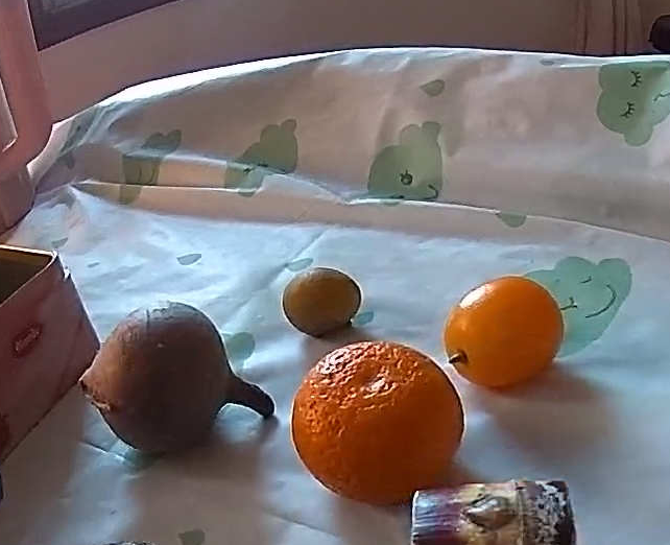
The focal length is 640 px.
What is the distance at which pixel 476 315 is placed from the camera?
19.6cm

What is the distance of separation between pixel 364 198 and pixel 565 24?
2.051 m

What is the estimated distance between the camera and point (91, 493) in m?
0.197

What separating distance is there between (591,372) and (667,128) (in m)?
0.149

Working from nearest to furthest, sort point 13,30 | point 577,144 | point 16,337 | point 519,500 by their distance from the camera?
point 519,500
point 16,337
point 577,144
point 13,30

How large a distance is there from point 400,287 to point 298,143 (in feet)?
0.495

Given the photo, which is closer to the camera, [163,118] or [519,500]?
[519,500]

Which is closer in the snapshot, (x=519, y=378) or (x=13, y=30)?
(x=519, y=378)

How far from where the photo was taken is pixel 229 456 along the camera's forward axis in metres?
0.199

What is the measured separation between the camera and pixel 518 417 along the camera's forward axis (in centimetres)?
18.6

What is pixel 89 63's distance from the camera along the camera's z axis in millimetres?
1169

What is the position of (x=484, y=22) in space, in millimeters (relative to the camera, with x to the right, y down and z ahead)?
(407, -774, 1814)

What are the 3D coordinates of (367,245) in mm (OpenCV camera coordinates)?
(15, -12, 299)

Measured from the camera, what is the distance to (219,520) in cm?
17.6

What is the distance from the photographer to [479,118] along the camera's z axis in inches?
12.87

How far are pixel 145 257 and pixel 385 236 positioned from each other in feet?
0.433

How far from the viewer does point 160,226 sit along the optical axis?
0.370 meters

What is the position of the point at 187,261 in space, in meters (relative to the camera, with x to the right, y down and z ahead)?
(-0.075, -0.008, 0.321)

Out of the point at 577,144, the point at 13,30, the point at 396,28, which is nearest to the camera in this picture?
the point at 577,144

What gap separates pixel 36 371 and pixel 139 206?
0.596 feet

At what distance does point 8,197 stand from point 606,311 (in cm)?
43.7

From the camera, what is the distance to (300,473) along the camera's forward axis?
186mm

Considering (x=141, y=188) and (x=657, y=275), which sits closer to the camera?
(x=657, y=275)
